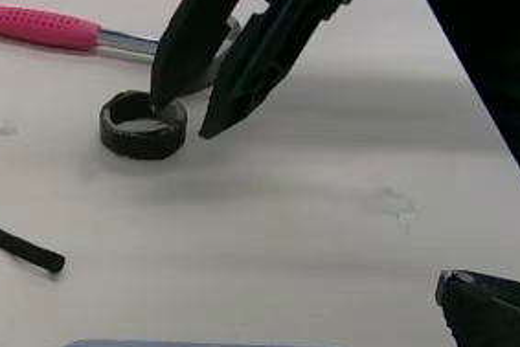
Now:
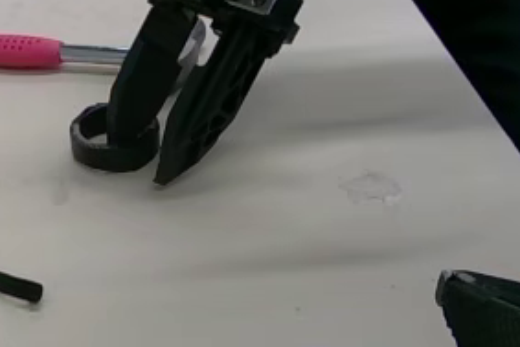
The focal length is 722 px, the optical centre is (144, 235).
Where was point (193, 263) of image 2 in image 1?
[211, 254]
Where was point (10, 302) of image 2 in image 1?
[31, 269]
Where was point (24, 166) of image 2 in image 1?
[53, 141]
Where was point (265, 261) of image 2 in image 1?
[280, 260]
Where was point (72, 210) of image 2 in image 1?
[97, 189]
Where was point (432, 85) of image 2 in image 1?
[454, 113]
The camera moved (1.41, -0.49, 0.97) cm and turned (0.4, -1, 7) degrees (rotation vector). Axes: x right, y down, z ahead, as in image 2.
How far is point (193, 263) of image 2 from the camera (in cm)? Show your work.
In image 1: (211, 254)
Lens distortion: small
Corrected for the turn = (211, 254) rotated by (-0.4, 1, -7) degrees = (226, 250)
Parallax in x = 226 - 193 = 33 px
Pixels from centre = 226 - 144 = 82 px
Depth = (focal length · move right - pixels from centre · move ahead) / parallax = (722 · 1.41 - 82 · 0.97) / 33 = (1018.02 - 79.54) / 33 = 938.48 / 33 = 28.4 cm
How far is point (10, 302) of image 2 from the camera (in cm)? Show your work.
In image 1: (31, 269)
Lens distortion: small
Corrected for the turn = (31, 269) rotated by (-0.4, 1, -7) degrees = (49, 287)
Parallax in x = 49 - 10 = 39 px
Pixels from centre = 49 - 144 = -95 px
Depth = (focal length · move right - pixels from centre · move ahead) / parallax = (722 · 1.41 - (-95) · 0.97) / 39 = (1018.02 - (-92.15)) / 39 = 1110.17 / 39 = 28.5 cm
